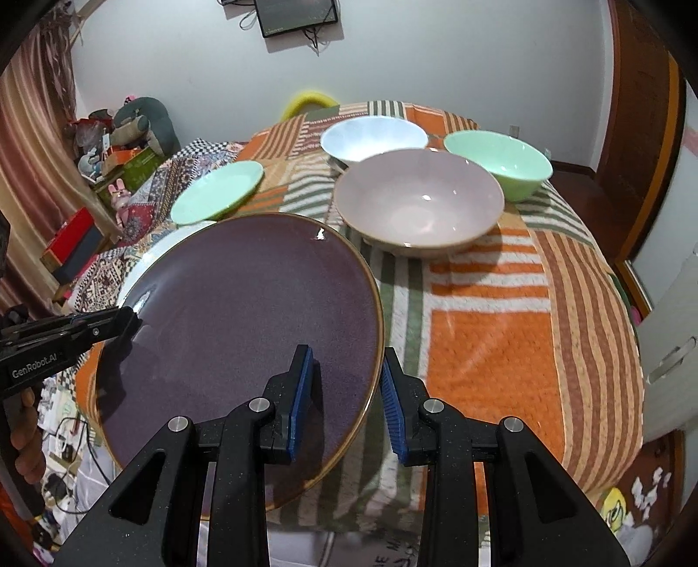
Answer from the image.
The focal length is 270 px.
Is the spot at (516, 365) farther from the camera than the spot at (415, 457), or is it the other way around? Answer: Ranking the spot at (516, 365) and the spot at (415, 457) by depth, the farther comes out as the spot at (516, 365).
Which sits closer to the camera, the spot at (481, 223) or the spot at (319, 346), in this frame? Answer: In this photo, of the spot at (481, 223) and the spot at (319, 346), the one closer to the camera is the spot at (319, 346).
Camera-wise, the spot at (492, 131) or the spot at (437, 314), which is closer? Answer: The spot at (492, 131) and the spot at (437, 314) differ in depth, and the closer of them is the spot at (437, 314).
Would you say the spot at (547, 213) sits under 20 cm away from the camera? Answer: No.
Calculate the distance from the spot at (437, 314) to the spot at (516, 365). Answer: distance from the spot at (437, 314) to the spot at (516, 365) is roughly 7.9 cm
